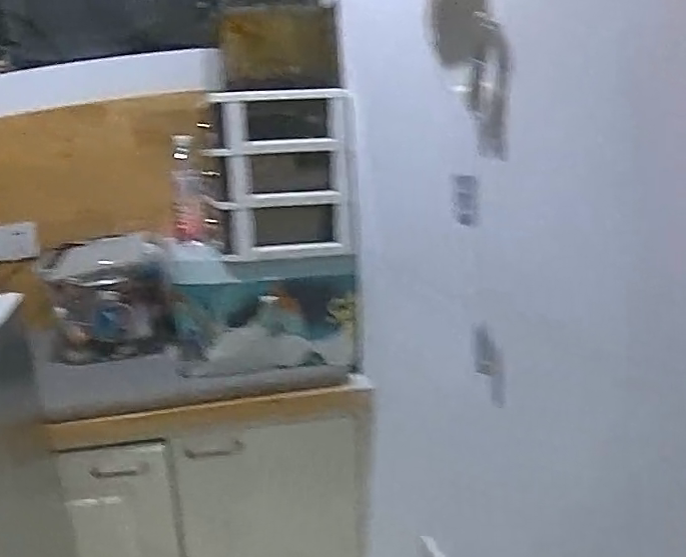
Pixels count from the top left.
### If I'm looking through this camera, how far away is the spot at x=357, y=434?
about 134.1 centimetres

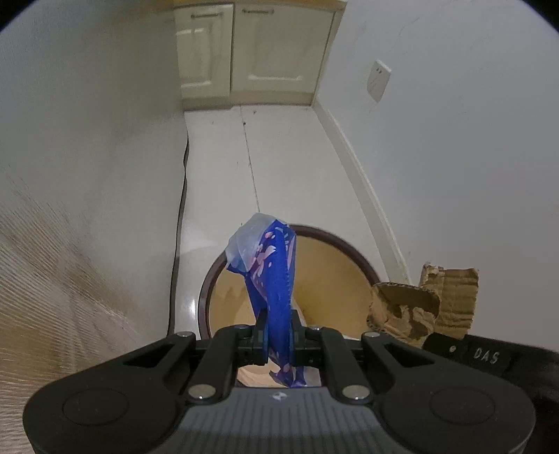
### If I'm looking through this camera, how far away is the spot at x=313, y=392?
about 6.0 centimetres

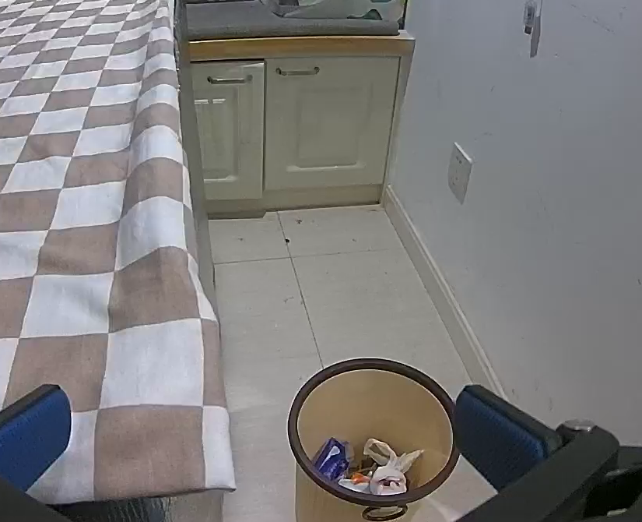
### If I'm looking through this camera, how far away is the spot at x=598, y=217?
about 78.9 centimetres

